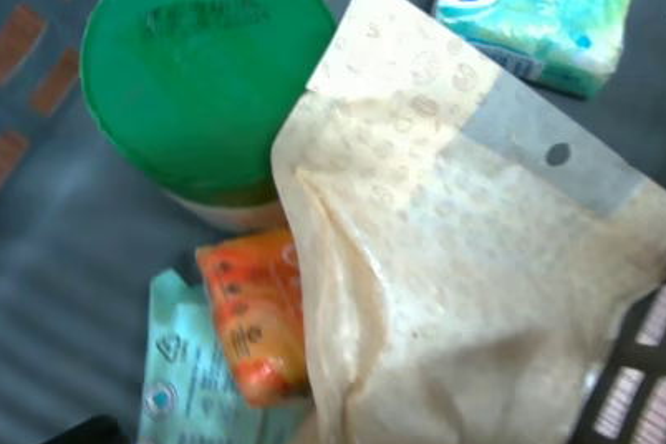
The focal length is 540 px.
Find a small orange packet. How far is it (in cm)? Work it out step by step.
Position in the image: (249, 265)
Edges: (241, 237), (282, 399)
Size in pixels = sqrt((282 - 241)^2 + (399 - 237)^2) = 167 px
Real size ≈ 5.6 cm
Depth = focal length * real size / size in pixels = 540 * 5.6 / 167 = 18.1 cm
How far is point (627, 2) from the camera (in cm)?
22.0
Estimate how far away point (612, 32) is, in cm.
21.5
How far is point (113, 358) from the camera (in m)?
0.207
